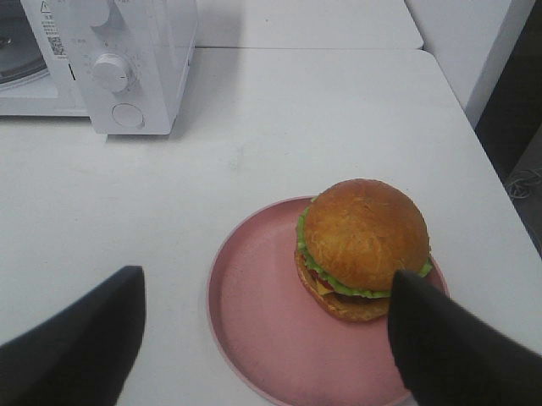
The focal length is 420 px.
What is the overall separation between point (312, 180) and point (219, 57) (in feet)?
0.987

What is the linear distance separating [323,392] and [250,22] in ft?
2.042

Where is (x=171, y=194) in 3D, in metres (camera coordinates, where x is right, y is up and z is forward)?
(-0.112, -0.008, 0.474)

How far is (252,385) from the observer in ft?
1.029

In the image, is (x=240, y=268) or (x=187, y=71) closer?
(x=240, y=268)

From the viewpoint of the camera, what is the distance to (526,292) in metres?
0.388

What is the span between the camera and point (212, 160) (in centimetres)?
51.2

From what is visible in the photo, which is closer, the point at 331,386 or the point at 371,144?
the point at 331,386

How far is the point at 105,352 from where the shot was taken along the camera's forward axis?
0.091 meters

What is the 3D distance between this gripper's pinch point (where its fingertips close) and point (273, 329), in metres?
0.256

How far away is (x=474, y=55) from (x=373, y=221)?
356mm

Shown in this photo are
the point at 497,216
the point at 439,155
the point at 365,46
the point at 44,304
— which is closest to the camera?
the point at 44,304

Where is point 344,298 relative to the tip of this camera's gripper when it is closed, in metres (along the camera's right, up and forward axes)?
(0.061, -0.061, 0.233)

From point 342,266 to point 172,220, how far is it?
0.205 m

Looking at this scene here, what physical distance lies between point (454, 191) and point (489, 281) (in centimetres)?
11.3

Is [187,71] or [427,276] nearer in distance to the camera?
[427,276]

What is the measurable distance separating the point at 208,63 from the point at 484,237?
458 mm

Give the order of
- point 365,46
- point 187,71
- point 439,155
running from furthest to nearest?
point 365,46 → point 187,71 → point 439,155

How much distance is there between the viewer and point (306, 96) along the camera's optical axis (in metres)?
0.602

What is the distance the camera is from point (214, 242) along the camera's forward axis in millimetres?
429

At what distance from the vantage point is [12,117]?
56.6cm

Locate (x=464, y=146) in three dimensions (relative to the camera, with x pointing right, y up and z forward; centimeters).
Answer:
(23.8, 5.1, 52.5)

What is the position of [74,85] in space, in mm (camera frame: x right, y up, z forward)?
(-217, 113, 473)

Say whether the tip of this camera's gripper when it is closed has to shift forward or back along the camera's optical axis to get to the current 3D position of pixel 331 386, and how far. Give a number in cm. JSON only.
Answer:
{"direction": "forward", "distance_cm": 20.8}

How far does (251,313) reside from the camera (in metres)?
0.369

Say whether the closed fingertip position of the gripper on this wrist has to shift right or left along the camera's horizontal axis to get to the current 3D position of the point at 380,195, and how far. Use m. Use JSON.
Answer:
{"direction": "right", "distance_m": 0.087}

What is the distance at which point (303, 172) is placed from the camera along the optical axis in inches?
19.50
